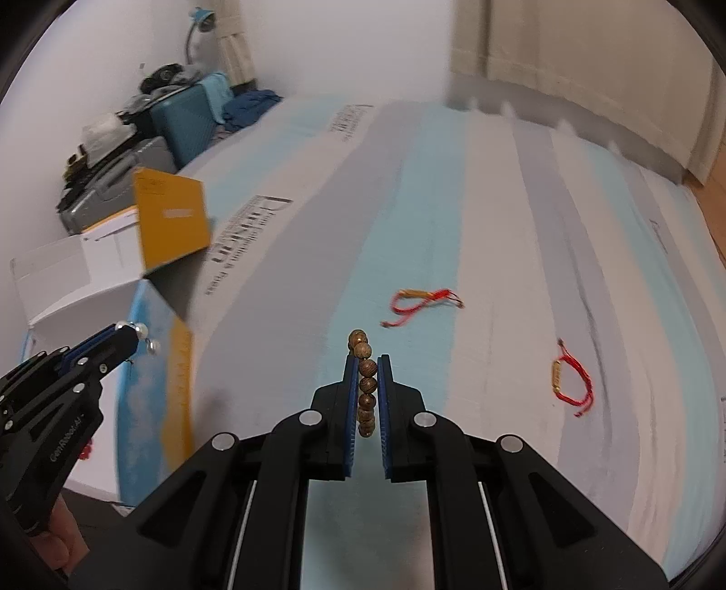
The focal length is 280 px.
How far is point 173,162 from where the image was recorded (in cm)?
73.7

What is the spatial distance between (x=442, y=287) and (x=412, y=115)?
69.9 cm

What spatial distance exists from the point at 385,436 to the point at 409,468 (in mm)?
13

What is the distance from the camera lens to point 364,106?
0.811 m

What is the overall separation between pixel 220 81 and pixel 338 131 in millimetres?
622

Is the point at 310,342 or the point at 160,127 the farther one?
the point at 160,127

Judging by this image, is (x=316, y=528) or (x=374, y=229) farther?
(x=374, y=229)

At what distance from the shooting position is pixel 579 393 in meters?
0.254

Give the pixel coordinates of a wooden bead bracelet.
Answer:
(365, 386)

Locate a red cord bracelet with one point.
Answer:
[422, 302]

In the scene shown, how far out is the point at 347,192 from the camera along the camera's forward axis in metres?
0.525

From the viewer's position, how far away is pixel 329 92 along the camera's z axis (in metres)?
0.915

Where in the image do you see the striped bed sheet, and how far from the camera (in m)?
(499, 227), 0.449 m

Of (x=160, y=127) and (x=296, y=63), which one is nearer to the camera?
(x=160, y=127)

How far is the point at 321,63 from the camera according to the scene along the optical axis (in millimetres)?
814

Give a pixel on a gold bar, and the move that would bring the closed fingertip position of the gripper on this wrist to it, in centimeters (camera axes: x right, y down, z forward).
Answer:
(556, 375), offset (22.1, 5.8, 14.1)

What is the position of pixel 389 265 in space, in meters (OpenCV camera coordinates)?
(0.028, -0.043, 0.394)

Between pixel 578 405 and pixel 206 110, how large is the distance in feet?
4.362

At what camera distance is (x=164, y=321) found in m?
0.256

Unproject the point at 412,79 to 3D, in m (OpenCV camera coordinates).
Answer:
(0.158, -0.808, 0.806)

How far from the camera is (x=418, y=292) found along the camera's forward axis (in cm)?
35.2
